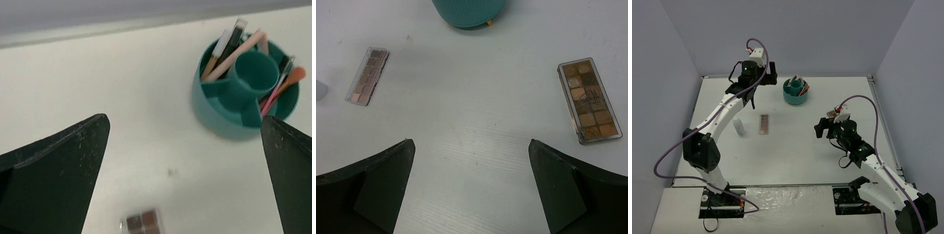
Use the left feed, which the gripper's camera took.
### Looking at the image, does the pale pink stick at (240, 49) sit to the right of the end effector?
yep

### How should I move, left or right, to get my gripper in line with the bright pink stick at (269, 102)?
right

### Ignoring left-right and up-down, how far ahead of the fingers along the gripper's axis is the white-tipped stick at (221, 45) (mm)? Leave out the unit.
208

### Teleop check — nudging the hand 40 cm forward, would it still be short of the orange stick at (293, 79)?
nope

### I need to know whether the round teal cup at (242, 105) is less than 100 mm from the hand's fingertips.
nope

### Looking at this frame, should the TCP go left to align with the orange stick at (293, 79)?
nope

